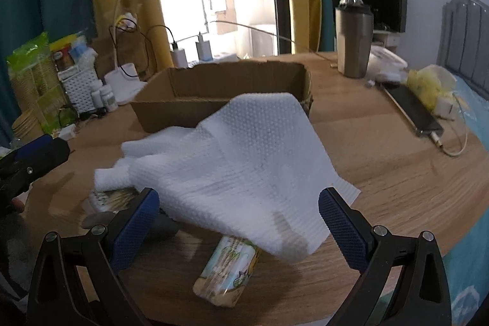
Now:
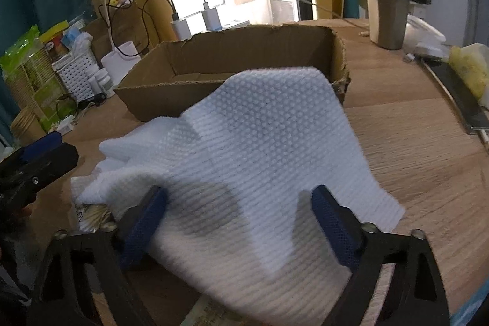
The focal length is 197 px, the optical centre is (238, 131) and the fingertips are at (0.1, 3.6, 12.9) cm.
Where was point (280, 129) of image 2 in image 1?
[267, 131]
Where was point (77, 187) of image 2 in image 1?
[103, 175]
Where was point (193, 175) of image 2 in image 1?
[208, 159]
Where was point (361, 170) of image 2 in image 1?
[324, 162]
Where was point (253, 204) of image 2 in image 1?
[250, 179]
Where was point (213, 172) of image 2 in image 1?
[222, 158]
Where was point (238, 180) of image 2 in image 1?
[240, 164]
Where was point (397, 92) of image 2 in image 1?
[357, 111]
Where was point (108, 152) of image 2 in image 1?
[130, 150]
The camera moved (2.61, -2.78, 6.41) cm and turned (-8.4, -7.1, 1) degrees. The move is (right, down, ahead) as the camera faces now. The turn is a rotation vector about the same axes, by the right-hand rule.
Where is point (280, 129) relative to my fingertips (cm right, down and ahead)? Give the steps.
Same point in image 1: (267, 131)
Lens distortion: small
With the camera's turn undone = (267, 131) rotated by (8.4, 7.1, -1) degrees = (293, 101)
Parallax in y = 101 - 129 = -28 px
Pixels from centre = 101 - 131 = -30 px
Depth = (focal length * move down - pixels from centre * move ahead) / parallax = (197 * (-2.78) - (-30) * 6.41) / (-28) = (-547.66 - (-192.3)) / (-28) = -355.36 / (-28) = 12.7 cm
Right of the camera = (x - centre x) * depth / focal length = (280 - 238) * 12.7 / 197 = 2.7 cm
Down from the camera = (y - centre y) * depth / focal length = (129 - 131) * 12.7 / 197 = -0.1 cm
From the fingertips = (right, down, depth) - fingertips = (2.7, -0.1, 12.7) - (0.1, 3.6, 12.9) = (2.6, -3.7, -0.2) cm
Would closing now pinch that exact spot? no
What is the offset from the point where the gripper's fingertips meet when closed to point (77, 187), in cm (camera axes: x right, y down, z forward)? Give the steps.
Same point in image 1: (103, 175)
Lens distortion: too large to triangulate
Depth ≈ 13.2 cm
Right of the camera ≈ -14.9 cm
Down from the camera ≈ 5.1 cm
From the fingertips = (right, down, depth) - fingertips = (-14.9, 5.1, 13.2) - (0.1, 3.6, 12.9) = (-15.0, 1.5, 0.3) cm
Would closing now pinch that exact spot? no
